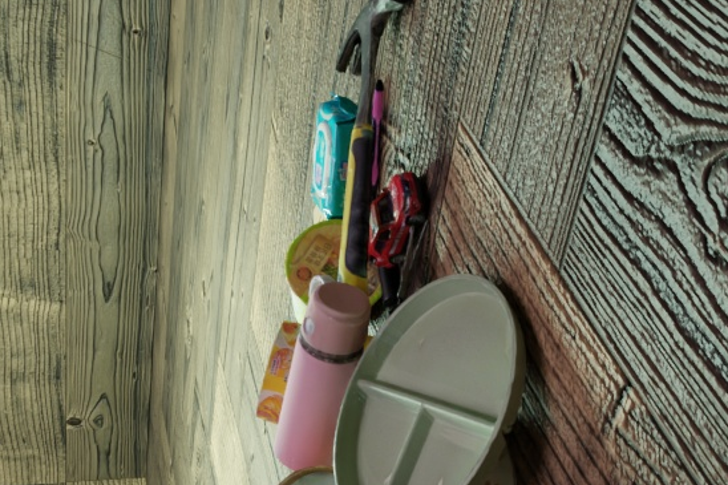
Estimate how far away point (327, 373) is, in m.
1.145
